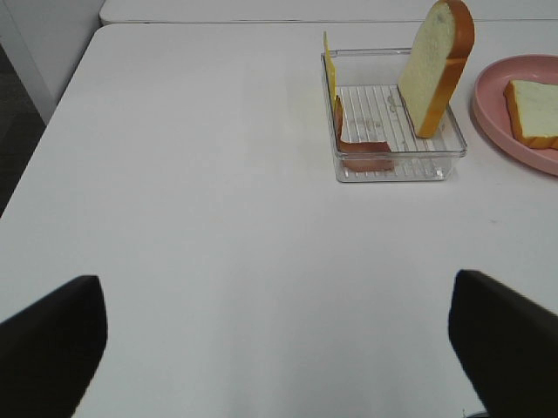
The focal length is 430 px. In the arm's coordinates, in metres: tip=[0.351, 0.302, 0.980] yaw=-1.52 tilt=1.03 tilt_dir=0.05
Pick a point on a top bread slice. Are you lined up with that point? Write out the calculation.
Top bread slice: at (445, 39)
Spot straight below the gripper: below the image
Gap right in the image: about 0.177 m
Gap up in the image: about 0.349 m
Image right, in the arm's axes = (cos(yaw), sin(yaw)) = (cos(-1.52), sin(-1.52)) = (0.051, -0.999)
Image up, in the arm's axes = (-sin(yaw), cos(yaw)) = (0.999, 0.051)
Move = gap right * image right + gap up * image up = 0.177 * (0.051, -0.999) + 0.349 * (0.999, 0.051) = (0.358, -0.159) m
Goal = tip + move = (0.351, 0.302) + (0.358, -0.159) = (0.709, 0.143) m
Length of the move = sqrt(0.358^2 + (-0.159)^2) = 0.392 m
Lined up (within 0.02 m)? 0.392 >= 0.02, so no
